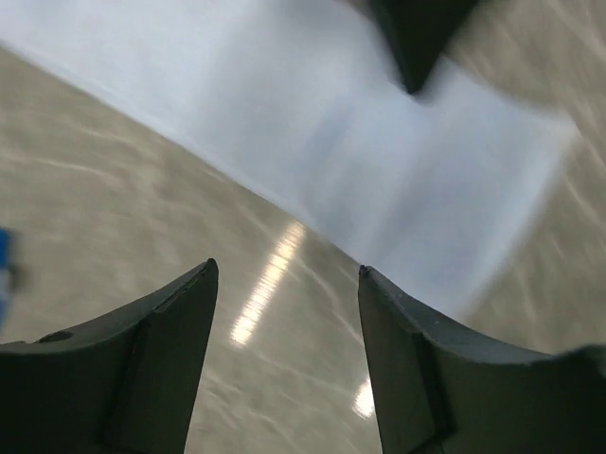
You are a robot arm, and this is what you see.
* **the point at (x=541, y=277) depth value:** 11.2 inches
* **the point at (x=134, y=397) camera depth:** 3.0 inches
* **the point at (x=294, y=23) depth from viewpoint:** 12.1 inches
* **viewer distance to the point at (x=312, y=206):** 12.0 inches
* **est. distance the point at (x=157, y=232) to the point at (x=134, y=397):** 10.3 inches
